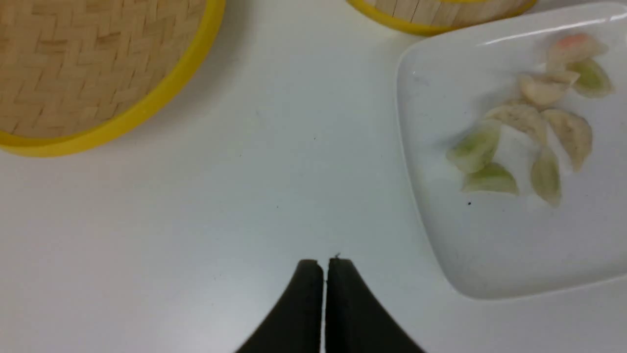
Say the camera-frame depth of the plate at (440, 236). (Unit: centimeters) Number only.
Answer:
37.8
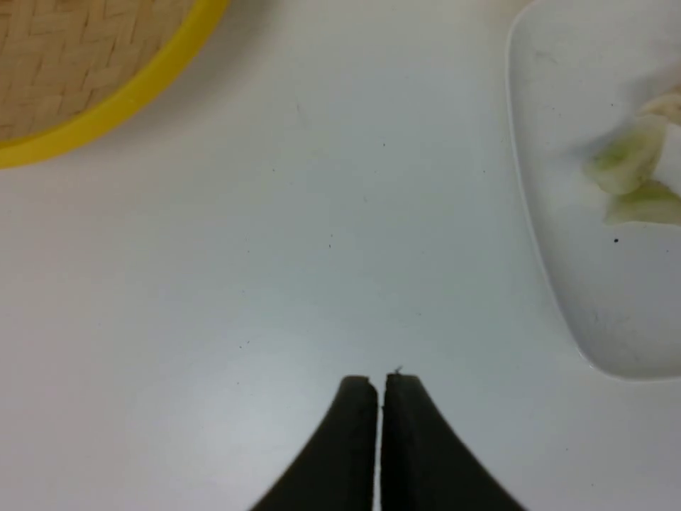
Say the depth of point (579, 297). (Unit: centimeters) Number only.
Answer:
36.3
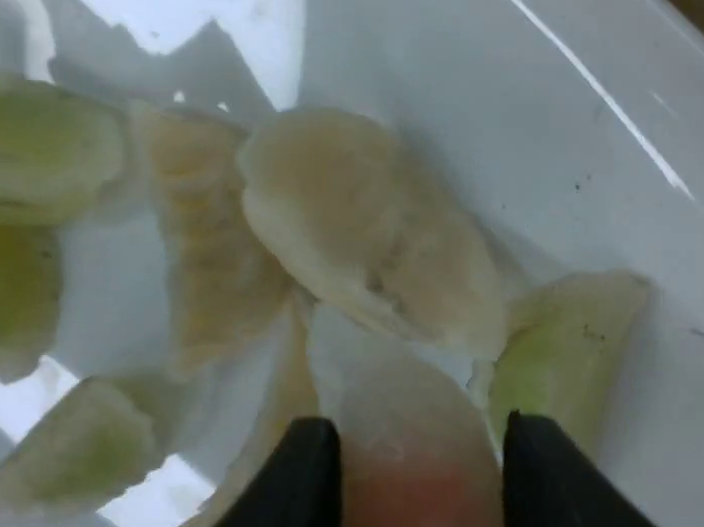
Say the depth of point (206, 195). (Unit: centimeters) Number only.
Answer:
17.6
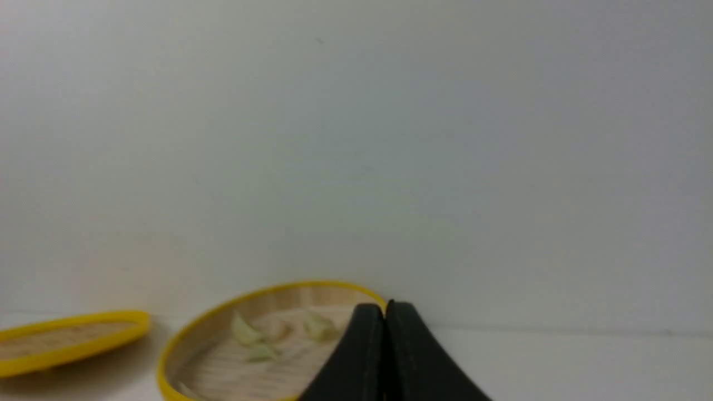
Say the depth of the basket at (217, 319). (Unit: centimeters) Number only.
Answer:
52.9
